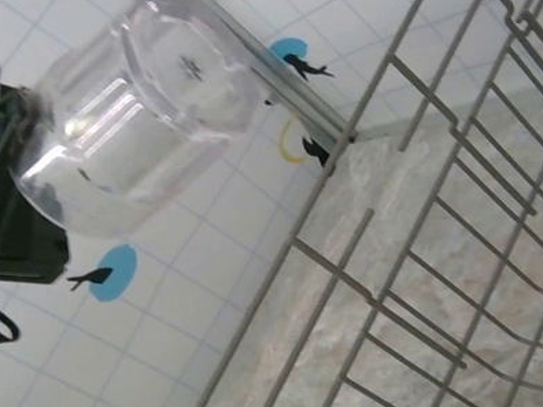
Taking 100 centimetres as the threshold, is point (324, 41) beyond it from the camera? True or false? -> false
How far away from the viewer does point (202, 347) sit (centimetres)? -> 77.1 centimetres
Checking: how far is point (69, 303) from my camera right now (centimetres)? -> 68.1 centimetres
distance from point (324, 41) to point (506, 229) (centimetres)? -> 35.9 centimetres
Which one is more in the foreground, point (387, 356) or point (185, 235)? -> point (387, 356)
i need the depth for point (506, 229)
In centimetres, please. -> 50.2 centimetres
